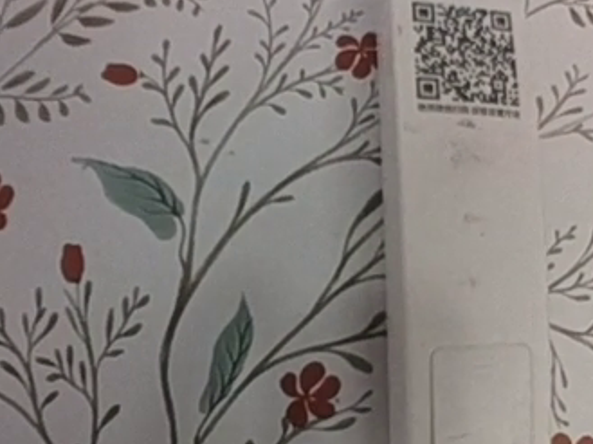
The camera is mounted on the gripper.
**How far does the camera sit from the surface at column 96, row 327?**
around 14.3 cm

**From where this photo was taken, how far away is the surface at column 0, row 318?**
around 14.2 cm

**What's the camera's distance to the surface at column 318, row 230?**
around 15.0 cm

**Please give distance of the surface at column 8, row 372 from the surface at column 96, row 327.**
around 2.7 cm

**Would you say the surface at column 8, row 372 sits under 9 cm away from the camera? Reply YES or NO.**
NO

